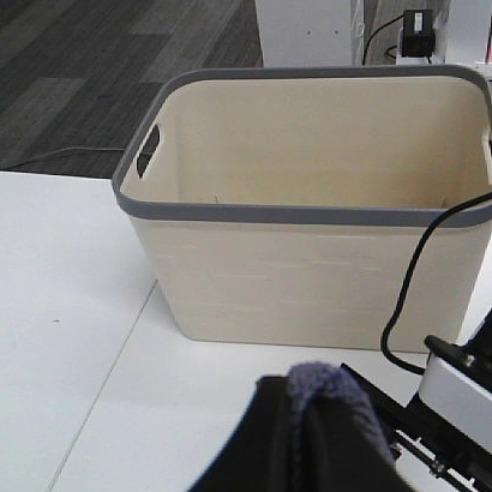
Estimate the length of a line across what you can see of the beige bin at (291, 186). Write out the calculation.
Physical size ≈ 30.5 cm
Edges: (308, 69), (313, 345)
Size in pixels = √((313 - 308)² + (345 - 69)²) = 276 px
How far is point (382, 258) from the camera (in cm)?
53.8
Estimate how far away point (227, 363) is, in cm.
64.6
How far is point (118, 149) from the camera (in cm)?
223.5
